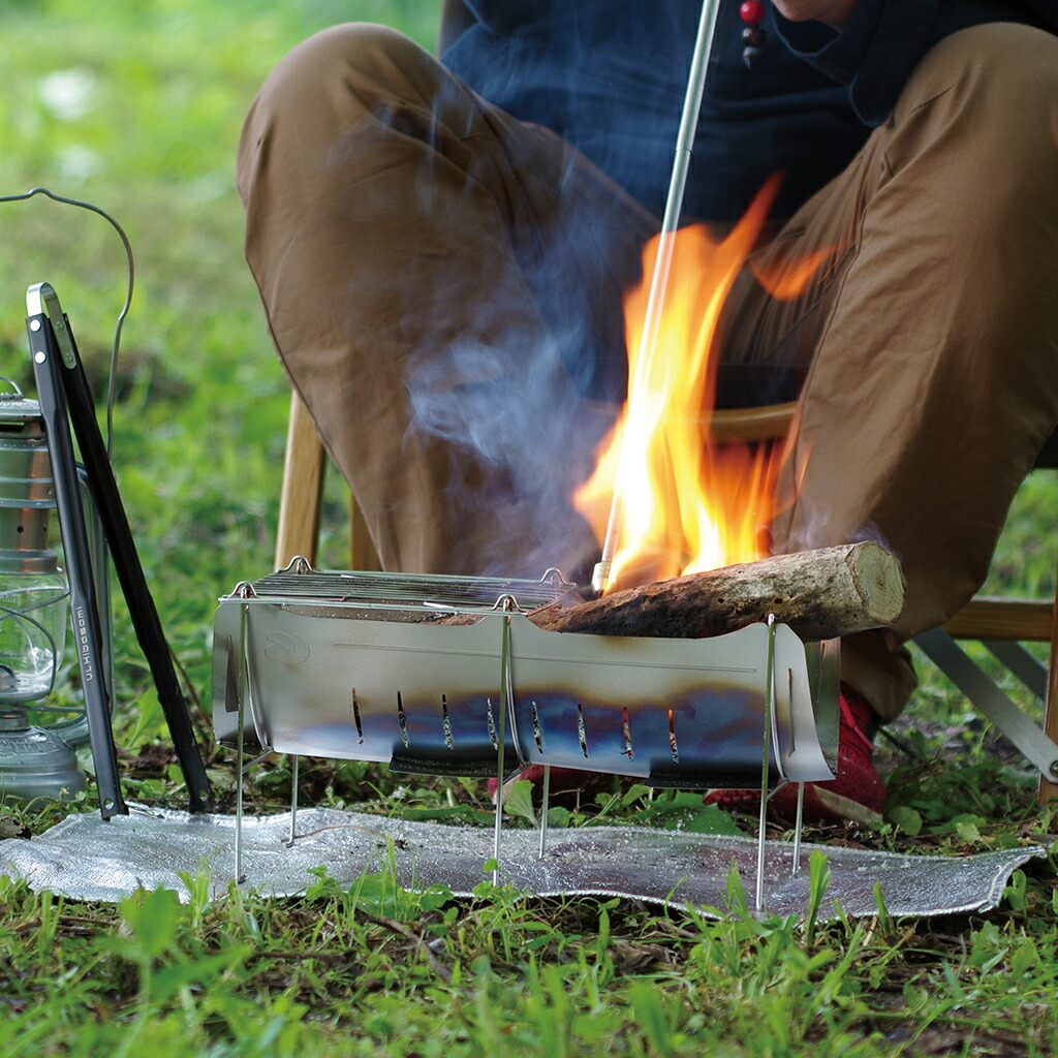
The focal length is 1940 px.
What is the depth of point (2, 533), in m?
1.307
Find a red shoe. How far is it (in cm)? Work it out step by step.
Location: (834, 794)
Edge pixels: (725, 810), (872, 751)
Span in the image = sqrt((872 - 725)^2 + (810 - 751)^2) = 158 px
Physical span: about 10.6 cm
Depth = focal length * physical span / span in the image = 1940 * 10.6 / 158 = 130.2 cm
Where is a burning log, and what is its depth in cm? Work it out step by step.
Location: (748, 599)
Edge pixels: (532, 621), (900, 583)
Span in the image = sqrt((900 - 532)^2 + (621 - 583)^2) = 370 px
Physical span: about 21.5 cm
Depth = focal length * physical span / span in the image = 1940 * 21.5 / 370 = 112.7 cm
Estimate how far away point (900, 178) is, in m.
1.331
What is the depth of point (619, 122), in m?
1.561
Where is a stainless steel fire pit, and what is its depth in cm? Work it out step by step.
Location: (510, 682)
Edge pixels: (214, 653), (836, 720)
Span in the image = sqrt((836 - 214)^2 + (720 - 653)^2) = 626 px
Physical span: about 37.0 cm
Depth = focal length * physical span / span in the image = 1940 * 37.0 / 626 = 114.7 cm
